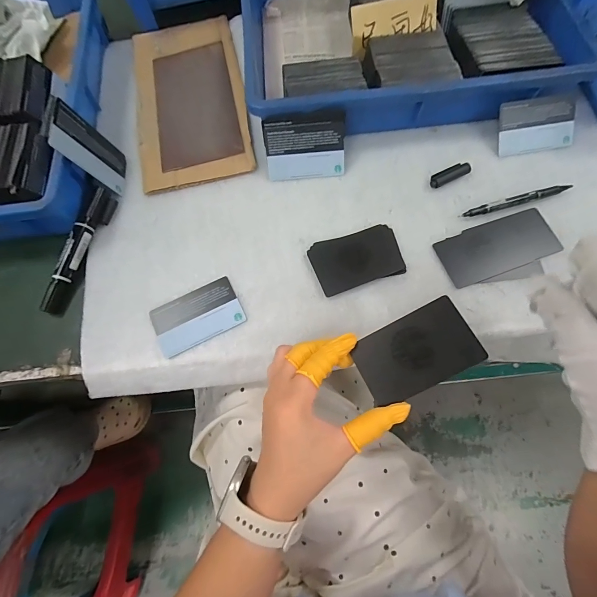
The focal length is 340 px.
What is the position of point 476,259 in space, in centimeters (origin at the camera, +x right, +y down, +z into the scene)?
(18.1, -4.0, 34.3)

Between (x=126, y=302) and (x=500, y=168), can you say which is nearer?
(x=126, y=302)

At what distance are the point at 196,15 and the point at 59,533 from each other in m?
1.21

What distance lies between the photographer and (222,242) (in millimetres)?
363

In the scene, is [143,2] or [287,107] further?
[143,2]

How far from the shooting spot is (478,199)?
0.36m

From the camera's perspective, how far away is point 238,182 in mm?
388

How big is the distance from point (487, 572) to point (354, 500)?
16.2cm

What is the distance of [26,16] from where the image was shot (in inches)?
16.04

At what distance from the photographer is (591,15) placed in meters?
0.39

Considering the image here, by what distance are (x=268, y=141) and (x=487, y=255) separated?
0.26 metres

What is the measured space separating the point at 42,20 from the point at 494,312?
612mm

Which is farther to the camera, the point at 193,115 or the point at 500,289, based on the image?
the point at 193,115

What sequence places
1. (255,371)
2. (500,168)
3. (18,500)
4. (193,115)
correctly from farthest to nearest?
1. (18,500)
2. (193,115)
3. (500,168)
4. (255,371)

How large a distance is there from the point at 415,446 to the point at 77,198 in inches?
40.60

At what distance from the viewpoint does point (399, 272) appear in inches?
13.45

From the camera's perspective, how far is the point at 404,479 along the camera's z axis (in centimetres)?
33.0

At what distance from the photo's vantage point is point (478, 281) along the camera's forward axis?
1.102 ft

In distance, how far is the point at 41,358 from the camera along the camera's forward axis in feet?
1.08

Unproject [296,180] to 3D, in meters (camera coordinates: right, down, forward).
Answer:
(-0.002, -0.134, 0.386)

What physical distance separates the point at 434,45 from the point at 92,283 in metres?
0.45

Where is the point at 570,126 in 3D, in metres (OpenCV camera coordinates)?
(0.304, -0.192, 0.379)

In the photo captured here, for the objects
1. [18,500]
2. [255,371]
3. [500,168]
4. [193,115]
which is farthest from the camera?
[18,500]
